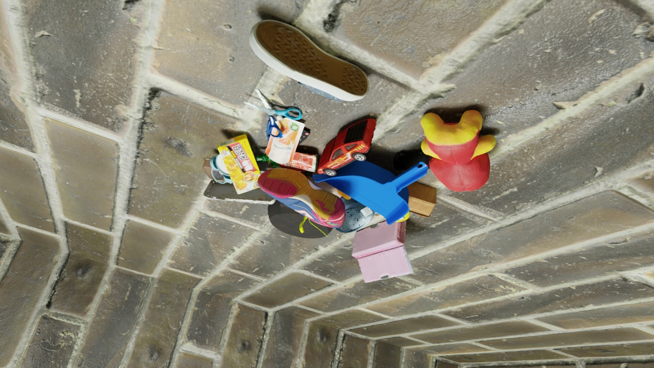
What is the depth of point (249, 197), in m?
1.238
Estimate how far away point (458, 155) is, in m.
0.929
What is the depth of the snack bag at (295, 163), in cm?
117.0
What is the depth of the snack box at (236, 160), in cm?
117.8
